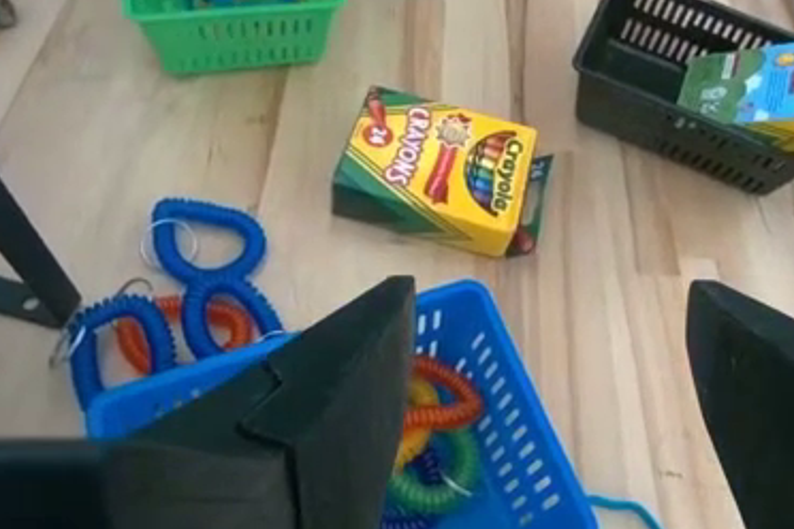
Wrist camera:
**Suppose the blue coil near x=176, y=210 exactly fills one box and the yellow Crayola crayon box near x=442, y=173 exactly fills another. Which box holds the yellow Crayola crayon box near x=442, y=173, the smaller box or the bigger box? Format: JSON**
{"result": "the bigger box"}

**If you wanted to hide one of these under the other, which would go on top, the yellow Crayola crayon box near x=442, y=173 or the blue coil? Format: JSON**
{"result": "the yellow Crayola crayon box"}

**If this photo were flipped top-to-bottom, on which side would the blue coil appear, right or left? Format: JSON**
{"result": "left"}

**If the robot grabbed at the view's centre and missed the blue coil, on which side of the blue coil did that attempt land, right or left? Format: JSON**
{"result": "right"}

